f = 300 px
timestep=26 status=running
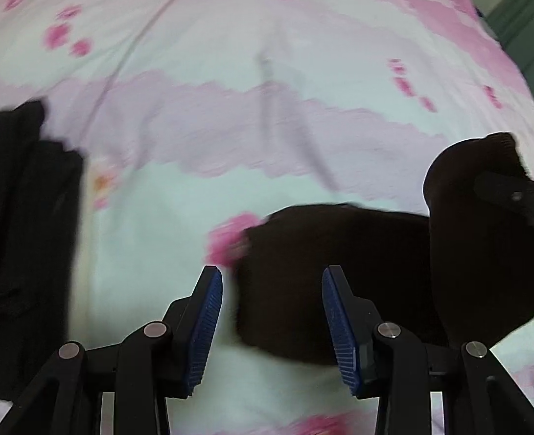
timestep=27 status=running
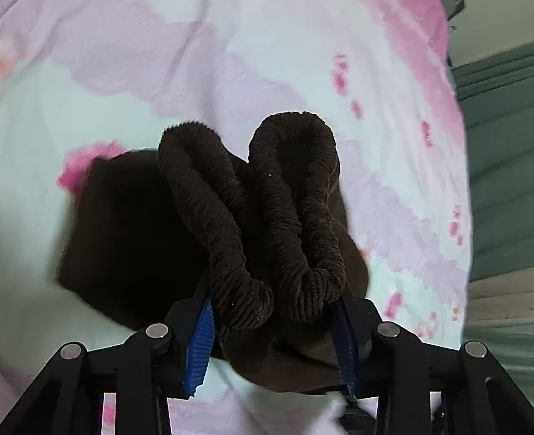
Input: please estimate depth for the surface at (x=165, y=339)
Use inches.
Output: 2.9 inches
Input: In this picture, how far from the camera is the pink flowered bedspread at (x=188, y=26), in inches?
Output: 11.4 inches
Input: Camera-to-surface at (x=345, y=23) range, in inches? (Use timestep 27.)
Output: 19.2 inches
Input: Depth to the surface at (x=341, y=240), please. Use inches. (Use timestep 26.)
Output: 10.0 inches
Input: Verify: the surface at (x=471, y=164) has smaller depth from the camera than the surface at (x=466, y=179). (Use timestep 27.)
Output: no
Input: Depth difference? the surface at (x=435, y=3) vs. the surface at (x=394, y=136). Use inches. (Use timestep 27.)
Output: 15.5 inches
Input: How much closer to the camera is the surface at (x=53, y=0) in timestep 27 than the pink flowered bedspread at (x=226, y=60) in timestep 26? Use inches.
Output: 6.3 inches
